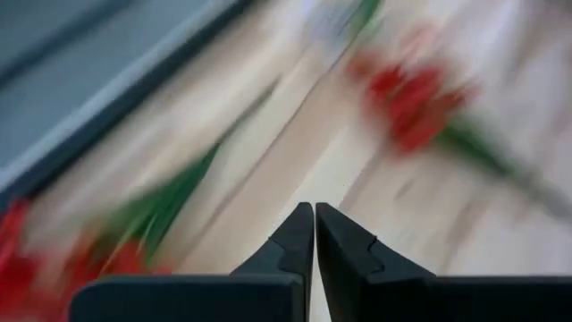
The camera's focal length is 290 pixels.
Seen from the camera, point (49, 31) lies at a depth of 0.326 m.
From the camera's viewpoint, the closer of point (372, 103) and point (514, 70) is point (372, 103).
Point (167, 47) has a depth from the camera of 0.323 m.
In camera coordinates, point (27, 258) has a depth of 0.223 m.
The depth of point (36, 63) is 0.308 m.
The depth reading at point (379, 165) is 0.315 m.
